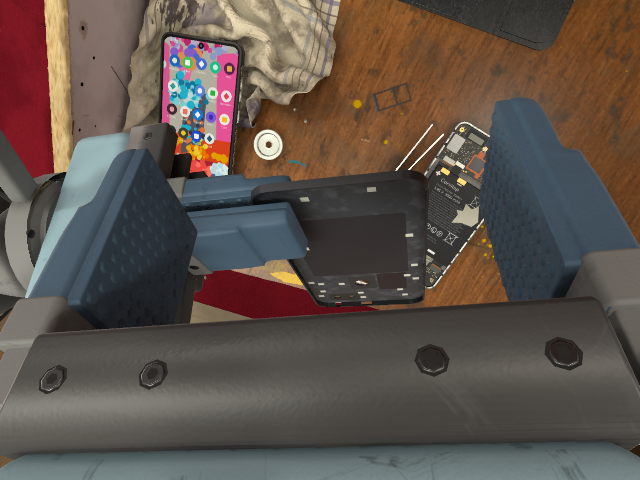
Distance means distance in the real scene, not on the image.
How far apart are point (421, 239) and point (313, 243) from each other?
0.06 meters

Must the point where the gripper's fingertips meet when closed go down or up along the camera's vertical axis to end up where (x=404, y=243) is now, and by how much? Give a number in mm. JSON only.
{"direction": "down", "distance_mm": 21}

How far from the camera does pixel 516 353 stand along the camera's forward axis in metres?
0.06

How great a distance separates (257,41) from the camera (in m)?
0.39

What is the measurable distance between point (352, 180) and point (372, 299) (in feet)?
0.51

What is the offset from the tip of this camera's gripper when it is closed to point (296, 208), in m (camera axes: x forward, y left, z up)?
(0.067, 0.012, -0.005)

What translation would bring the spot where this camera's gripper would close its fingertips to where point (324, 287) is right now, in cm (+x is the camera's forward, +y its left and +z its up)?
(15.9, -0.2, -5.2)

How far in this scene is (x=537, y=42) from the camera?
1.198 ft

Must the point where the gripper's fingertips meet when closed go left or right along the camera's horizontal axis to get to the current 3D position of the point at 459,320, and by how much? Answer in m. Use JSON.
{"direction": "right", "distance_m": 0.020}

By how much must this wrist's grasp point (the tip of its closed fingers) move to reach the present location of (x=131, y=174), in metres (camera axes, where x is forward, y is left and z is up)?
(-0.015, 0.052, -0.002)

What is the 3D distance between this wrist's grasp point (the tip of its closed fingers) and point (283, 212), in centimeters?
5.5

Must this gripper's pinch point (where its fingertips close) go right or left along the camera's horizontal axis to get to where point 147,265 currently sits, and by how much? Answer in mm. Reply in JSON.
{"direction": "left", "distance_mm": 48}

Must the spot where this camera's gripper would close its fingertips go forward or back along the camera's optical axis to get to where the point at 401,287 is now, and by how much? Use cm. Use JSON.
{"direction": "forward", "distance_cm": 15.6}

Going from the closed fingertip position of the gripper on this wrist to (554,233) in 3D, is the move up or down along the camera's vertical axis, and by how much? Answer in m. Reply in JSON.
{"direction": "down", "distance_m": 0.018}

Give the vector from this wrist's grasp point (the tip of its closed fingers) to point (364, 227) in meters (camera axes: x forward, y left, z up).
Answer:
(0.082, -0.021, -0.013)

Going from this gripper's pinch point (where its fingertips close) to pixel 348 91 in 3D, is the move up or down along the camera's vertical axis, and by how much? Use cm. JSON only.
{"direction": "up", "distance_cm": 12.0}

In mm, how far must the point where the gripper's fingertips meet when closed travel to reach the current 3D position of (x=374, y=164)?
293

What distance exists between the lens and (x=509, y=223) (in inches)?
4.09

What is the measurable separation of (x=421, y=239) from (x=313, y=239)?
0.06 metres

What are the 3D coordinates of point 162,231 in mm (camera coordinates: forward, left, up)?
(126, 46, 3)
